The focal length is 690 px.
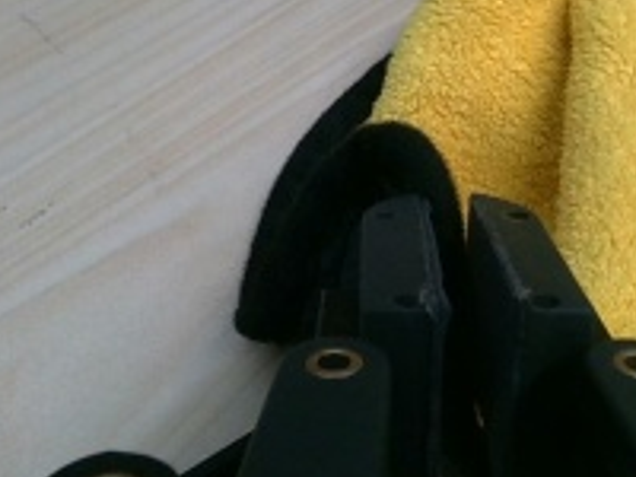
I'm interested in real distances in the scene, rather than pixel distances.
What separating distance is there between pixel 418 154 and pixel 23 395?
0.298 ft

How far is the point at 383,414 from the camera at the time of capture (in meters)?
0.06

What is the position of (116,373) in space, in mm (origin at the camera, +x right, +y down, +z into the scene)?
(-40, 27, 144)

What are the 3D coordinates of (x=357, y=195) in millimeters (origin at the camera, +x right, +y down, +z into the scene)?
(7, -7, 118)

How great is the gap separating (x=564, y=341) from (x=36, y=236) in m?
0.12

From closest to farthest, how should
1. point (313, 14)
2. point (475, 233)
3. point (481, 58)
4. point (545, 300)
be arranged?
point (545, 300)
point (475, 233)
point (481, 58)
point (313, 14)

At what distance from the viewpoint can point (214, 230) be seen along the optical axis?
159 mm

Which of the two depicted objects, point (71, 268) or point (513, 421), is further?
point (71, 268)

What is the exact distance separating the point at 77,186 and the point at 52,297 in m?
0.03

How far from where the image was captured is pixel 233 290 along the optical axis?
15.2 centimetres

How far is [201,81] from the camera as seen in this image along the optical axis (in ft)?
0.59

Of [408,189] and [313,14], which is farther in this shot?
[313,14]

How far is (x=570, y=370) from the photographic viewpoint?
0.07 meters

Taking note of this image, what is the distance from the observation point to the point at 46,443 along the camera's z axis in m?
0.14

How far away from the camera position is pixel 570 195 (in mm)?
115

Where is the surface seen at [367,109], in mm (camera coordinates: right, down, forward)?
(13, -32, 171)

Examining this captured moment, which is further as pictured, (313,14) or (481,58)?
(313,14)

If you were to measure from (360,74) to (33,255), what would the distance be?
0.09m

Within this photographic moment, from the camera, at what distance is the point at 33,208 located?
0.532ft

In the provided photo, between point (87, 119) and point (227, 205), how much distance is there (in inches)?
1.71

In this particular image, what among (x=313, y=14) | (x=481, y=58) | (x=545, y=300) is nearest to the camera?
(x=545, y=300)

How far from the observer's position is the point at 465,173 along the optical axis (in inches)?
5.52
